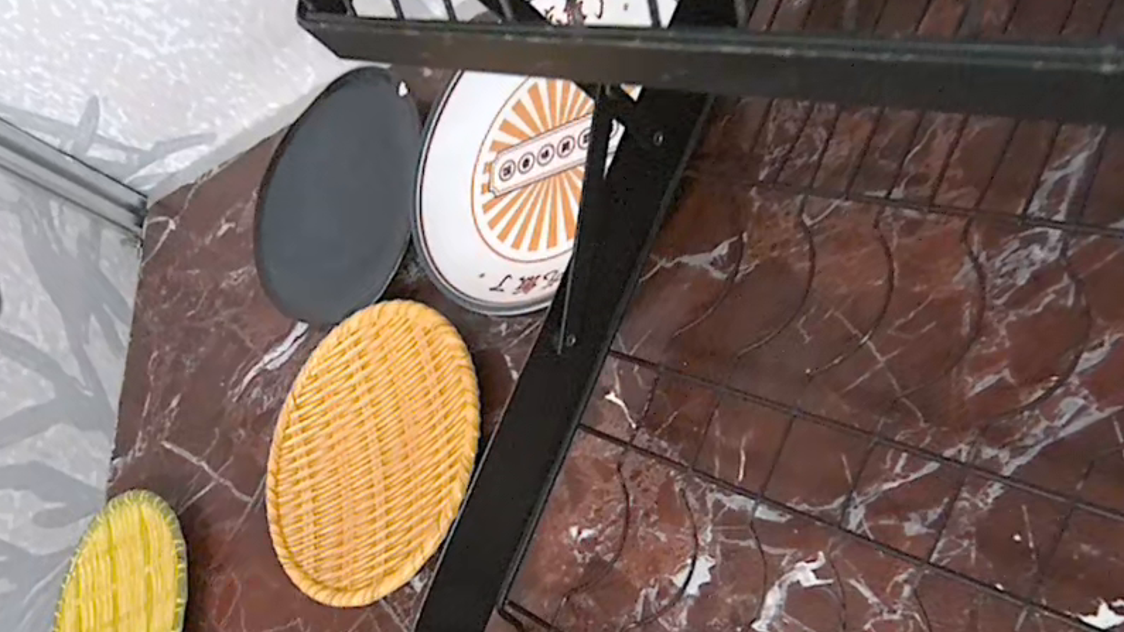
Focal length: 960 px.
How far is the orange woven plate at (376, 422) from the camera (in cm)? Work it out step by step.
Actual size ≈ 17.8 cm
Opposite edges: (334, 606), (410, 301)
Size in the image = sqrt((410 - 334)^2 + (606 - 301)^2) = 314 px
Distance = focal length * actual size / size in the image = 960 * 17.8 / 314 = 54.4 cm
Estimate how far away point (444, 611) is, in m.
0.454
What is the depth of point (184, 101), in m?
0.815
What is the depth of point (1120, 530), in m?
0.339
